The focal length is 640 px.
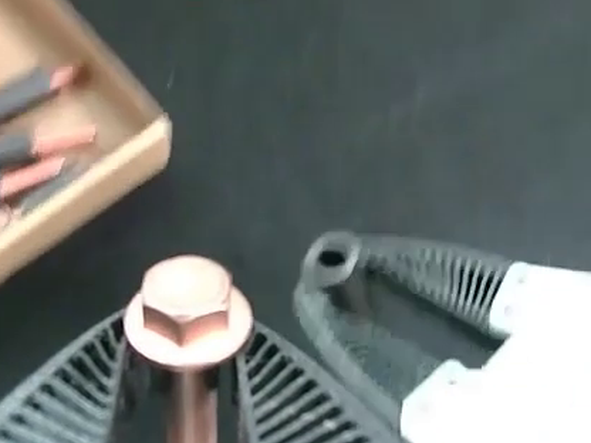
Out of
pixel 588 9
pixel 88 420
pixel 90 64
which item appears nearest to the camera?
pixel 88 420

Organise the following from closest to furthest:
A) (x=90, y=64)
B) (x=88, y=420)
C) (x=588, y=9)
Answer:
(x=88, y=420)
(x=90, y=64)
(x=588, y=9)

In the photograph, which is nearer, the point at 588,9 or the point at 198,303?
the point at 198,303

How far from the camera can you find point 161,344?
11.0 cm

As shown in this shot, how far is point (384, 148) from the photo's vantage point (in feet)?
1.181

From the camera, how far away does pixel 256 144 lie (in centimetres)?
34.6

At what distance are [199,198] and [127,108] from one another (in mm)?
58

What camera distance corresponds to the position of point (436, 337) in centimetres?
32.4

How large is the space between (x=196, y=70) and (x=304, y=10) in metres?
0.077

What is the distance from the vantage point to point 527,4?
0.413 metres

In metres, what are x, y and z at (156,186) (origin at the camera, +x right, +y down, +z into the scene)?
(-0.071, -0.018, 0.327)

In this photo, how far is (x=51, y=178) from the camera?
0.307 m

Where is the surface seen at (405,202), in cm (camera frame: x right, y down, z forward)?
(5.9, -1.0, 35.2)

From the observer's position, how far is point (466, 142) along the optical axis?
371 mm

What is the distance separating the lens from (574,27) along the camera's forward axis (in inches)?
16.30

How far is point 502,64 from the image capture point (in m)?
0.394

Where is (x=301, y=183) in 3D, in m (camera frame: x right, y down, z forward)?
(0.003, -0.020, 0.343)

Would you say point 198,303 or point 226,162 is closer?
point 198,303

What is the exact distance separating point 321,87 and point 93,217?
14.6 centimetres

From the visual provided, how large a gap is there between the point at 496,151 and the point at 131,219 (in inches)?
8.09

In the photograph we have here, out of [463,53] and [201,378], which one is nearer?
[201,378]

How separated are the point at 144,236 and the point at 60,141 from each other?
63 mm

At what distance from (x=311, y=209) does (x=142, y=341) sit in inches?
9.19
